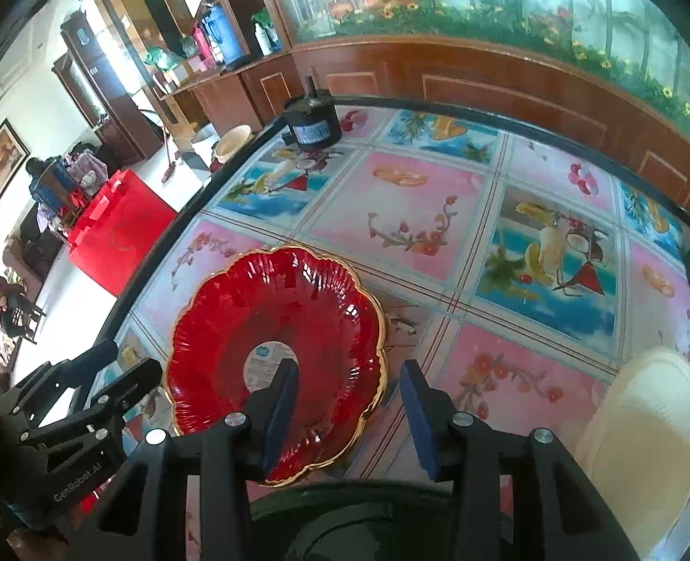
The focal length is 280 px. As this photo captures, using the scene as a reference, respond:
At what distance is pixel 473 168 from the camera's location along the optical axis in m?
0.240

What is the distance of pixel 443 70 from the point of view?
0.704m

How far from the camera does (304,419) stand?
0.514 feet

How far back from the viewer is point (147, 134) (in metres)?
2.409

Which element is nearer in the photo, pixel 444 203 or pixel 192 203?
pixel 444 203

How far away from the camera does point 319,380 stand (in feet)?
0.561

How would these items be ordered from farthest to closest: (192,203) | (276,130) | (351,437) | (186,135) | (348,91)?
(186,135) → (348,91) → (276,130) → (192,203) → (351,437)

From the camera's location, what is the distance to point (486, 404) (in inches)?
5.62

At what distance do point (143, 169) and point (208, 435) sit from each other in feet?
11.686

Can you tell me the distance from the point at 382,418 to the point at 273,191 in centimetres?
24.2

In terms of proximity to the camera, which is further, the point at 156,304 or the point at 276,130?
the point at 276,130

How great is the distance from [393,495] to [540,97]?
1034mm

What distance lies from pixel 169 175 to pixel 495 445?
2753mm

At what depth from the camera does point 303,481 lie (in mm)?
142

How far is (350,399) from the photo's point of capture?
0.151 metres

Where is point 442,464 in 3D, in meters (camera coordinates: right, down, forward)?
(0.025, 0.047, 0.058)

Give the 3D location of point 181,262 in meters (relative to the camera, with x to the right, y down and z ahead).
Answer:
(-0.177, -0.021, 0.267)

